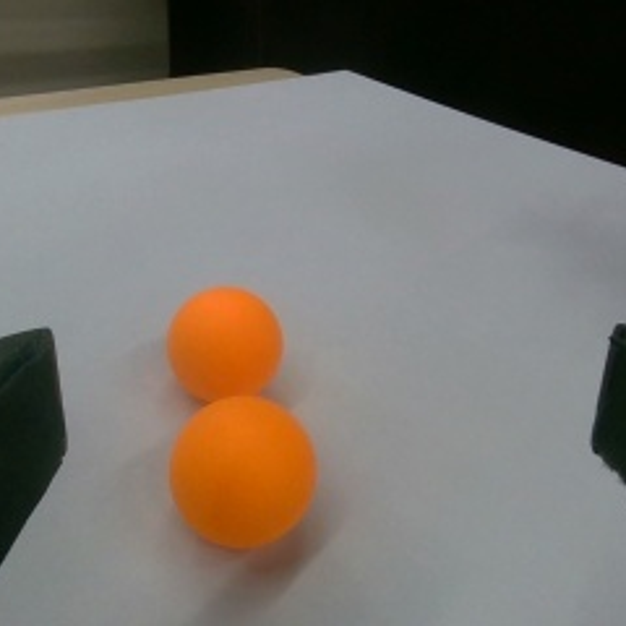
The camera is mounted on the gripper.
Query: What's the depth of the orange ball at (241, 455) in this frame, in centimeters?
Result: About 14.1 centimeters from the camera.
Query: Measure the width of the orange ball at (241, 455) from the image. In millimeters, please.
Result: Something like 37 millimeters.
